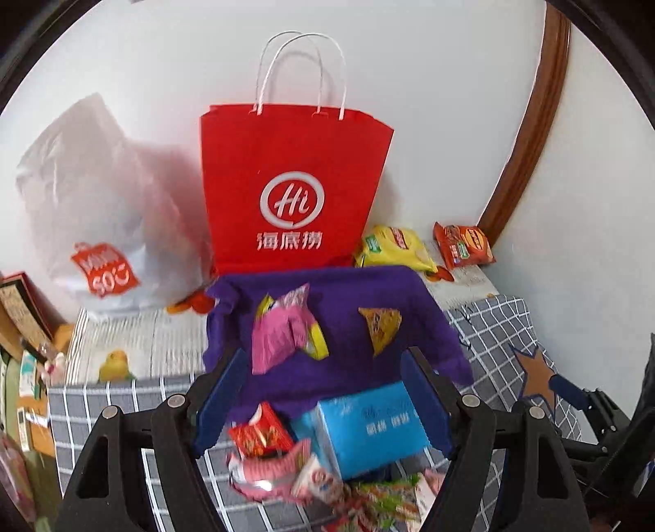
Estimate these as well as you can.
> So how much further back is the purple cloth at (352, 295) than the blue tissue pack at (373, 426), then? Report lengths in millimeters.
197 millimeters
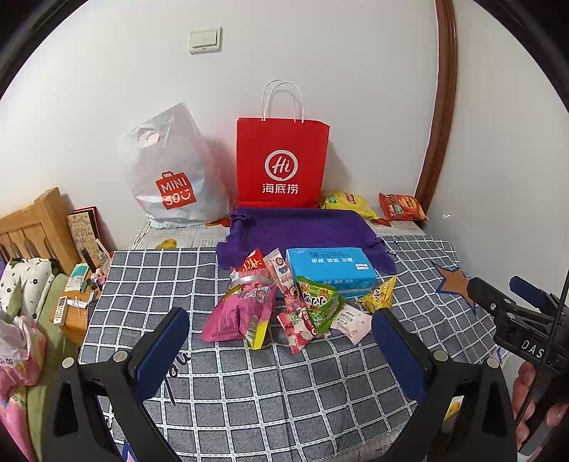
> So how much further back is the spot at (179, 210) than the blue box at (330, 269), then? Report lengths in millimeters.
151 millimeters
